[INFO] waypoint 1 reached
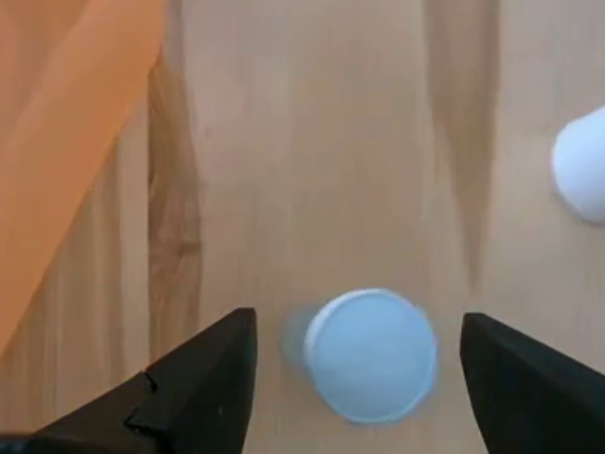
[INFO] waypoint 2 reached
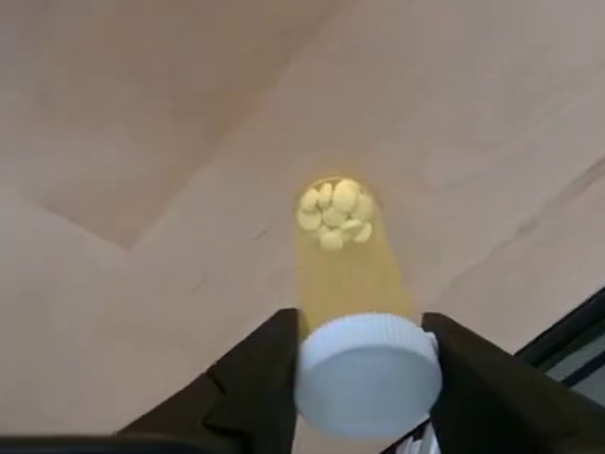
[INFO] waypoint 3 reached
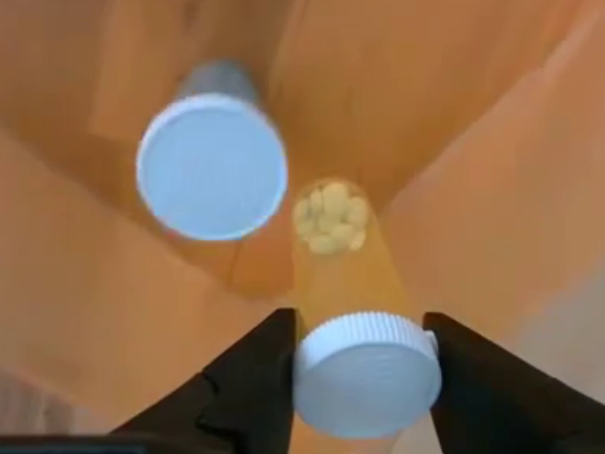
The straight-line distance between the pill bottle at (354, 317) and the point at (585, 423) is four centimetres.
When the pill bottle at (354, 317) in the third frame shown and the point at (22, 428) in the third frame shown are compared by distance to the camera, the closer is the pill bottle at (354, 317) in the third frame shown.
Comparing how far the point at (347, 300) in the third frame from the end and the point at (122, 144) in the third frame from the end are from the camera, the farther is the point at (122, 144) in the third frame from the end.
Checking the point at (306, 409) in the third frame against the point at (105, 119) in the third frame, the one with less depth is the point at (306, 409) in the third frame.
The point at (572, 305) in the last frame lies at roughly twenty centimetres from the camera.
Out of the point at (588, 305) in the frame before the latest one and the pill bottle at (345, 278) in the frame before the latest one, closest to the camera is the pill bottle at (345, 278) in the frame before the latest one.
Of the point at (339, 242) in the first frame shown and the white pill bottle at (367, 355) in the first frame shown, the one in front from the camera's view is the white pill bottle at (367, 355) in the first frame shown.
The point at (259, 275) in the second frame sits fifteen centimetres from the camera.
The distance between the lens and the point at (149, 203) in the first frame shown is sixteen centimetres.
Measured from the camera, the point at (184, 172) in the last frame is nine centimetres away.
